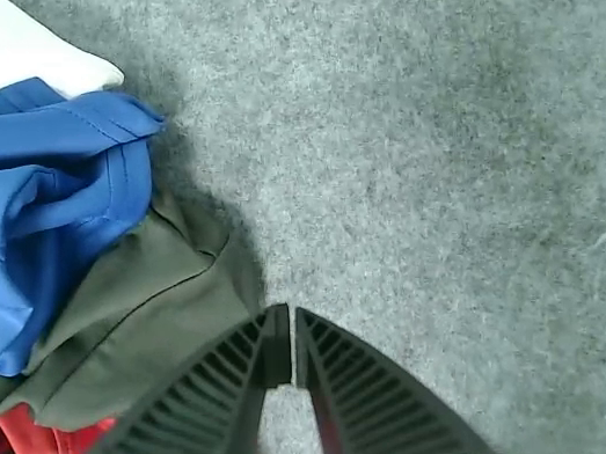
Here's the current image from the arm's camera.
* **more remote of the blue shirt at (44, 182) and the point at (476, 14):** the point at (476, 14)
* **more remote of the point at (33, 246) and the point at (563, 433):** the point at (563, 433)
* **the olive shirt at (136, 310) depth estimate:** 23.7 cm
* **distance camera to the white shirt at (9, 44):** 22.6 cm
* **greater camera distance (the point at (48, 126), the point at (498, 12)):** the point at (498, 12)
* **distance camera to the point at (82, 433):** 24.5 cm
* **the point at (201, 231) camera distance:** 24.6 cm
